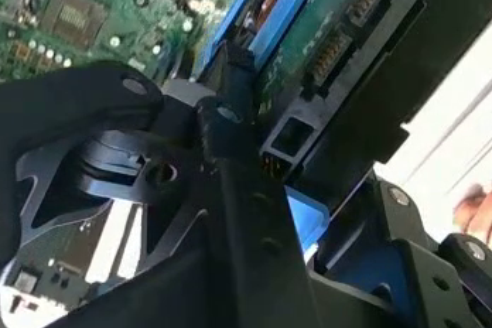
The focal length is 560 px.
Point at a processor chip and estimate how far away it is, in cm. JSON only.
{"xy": [74, 16], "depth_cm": 42.0}
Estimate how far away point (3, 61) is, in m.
0.443
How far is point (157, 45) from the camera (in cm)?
42.5
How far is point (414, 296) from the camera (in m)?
0.091
